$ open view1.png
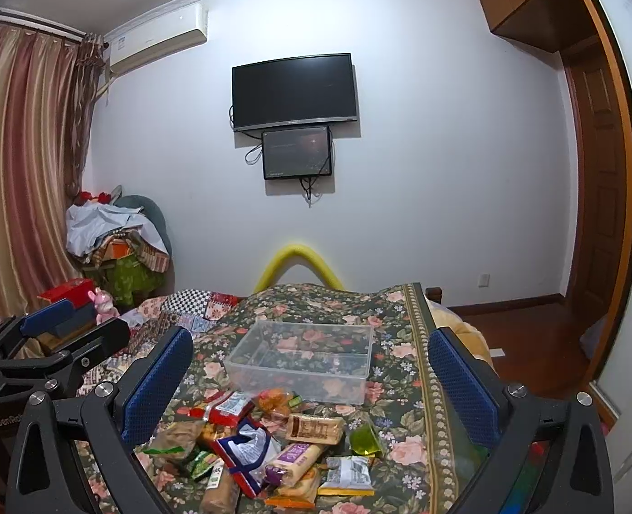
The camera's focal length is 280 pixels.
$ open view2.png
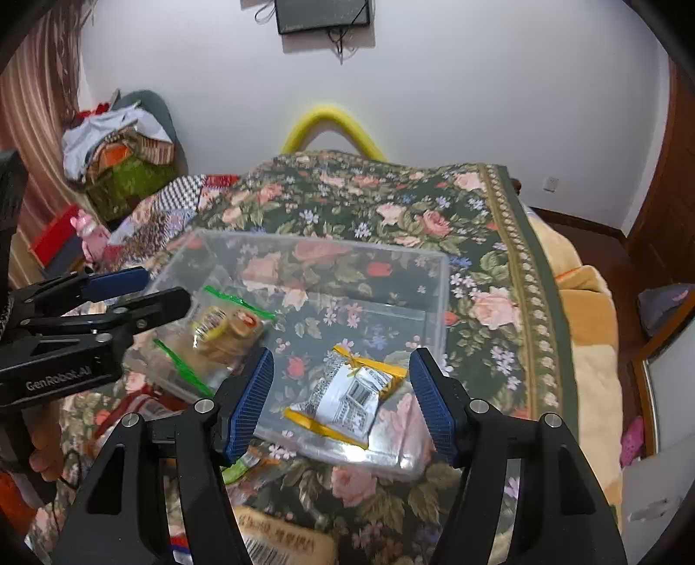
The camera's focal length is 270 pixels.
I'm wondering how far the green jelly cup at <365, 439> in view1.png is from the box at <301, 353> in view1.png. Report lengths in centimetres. Around 30 cm.
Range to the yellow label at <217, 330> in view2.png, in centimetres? Around 21 cm.
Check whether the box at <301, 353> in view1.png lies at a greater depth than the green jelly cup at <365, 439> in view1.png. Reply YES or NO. YES.
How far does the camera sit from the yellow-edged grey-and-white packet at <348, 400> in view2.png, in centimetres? Around 18 cm.
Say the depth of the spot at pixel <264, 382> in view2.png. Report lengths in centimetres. Around 10 cm.
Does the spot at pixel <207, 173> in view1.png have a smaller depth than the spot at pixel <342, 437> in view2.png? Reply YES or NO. NO.
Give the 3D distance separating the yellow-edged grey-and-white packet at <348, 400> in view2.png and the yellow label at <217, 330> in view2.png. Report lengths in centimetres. Around 12 cm.
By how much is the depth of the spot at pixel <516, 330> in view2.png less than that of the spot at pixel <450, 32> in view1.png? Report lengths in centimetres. 102 cm.
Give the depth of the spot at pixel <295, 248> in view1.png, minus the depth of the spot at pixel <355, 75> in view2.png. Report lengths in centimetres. 77 cm.
